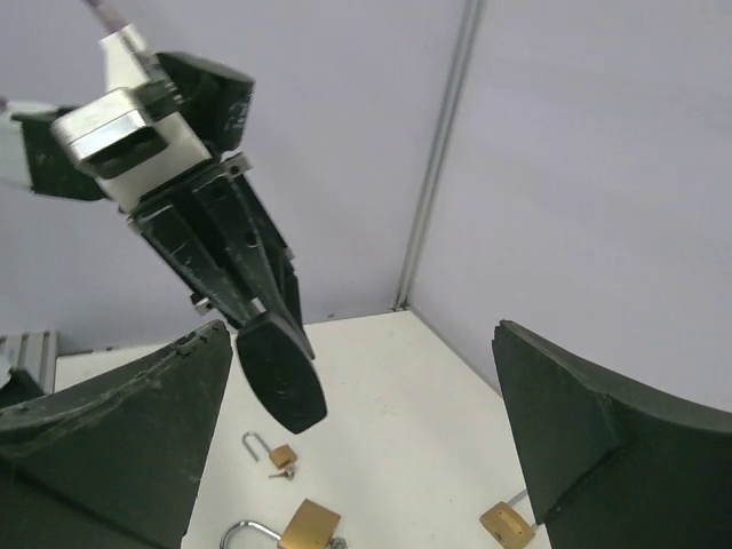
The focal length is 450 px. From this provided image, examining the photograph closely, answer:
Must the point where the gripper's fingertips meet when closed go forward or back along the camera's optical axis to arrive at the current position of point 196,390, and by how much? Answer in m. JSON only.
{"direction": "back", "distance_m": 0.032}

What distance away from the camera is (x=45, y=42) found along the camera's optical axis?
1.897ft

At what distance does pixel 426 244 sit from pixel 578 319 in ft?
1.36

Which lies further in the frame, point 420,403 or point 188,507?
point 420,403

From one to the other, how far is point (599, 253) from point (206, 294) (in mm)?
618

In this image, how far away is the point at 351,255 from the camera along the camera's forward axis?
100.4 centimetres

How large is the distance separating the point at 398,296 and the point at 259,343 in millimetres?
937

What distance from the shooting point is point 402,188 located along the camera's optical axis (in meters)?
0.98

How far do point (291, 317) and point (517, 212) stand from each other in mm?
645

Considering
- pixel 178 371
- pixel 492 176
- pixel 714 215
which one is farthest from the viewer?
pixel 492 176

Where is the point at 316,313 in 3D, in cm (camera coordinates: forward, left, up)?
(104.0, 12.0, -8.5)

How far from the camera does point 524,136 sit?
0.79m

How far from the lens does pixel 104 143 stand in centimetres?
21.2

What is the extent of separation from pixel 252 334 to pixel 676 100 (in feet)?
2.11

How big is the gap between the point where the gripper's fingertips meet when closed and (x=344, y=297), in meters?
0.91

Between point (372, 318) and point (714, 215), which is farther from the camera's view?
point (372, 318)

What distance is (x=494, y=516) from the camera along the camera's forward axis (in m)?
0.58

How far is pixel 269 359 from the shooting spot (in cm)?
20.3

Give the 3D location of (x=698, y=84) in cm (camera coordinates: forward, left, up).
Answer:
(55.4, -41.6, 24.4)

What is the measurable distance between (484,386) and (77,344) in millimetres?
758

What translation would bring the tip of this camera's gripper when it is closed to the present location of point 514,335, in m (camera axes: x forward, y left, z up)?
(-0.018, -0.045, 0.000)

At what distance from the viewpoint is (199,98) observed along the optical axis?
0.30 metres

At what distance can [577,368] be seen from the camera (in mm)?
100

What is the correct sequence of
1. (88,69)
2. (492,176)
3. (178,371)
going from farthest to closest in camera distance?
(492,176)
(88,69)
(178,371)

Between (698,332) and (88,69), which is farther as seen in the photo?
(88,69)

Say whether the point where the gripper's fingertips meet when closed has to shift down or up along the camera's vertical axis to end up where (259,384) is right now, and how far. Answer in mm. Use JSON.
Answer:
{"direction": "down", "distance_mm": 31}

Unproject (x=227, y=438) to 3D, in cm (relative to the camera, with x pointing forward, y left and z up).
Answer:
(63.4, 20.1, -23.0)
